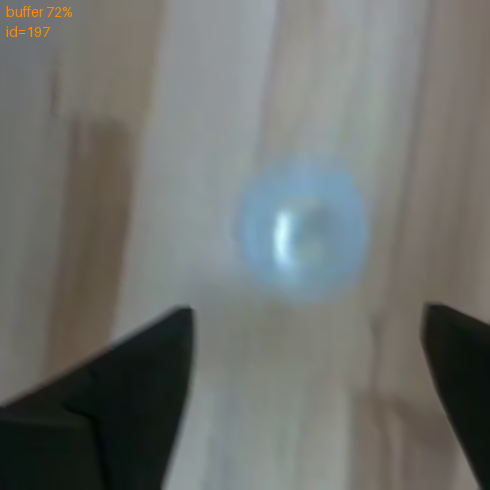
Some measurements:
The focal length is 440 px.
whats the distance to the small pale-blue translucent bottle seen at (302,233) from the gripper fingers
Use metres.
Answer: 0.025 metres
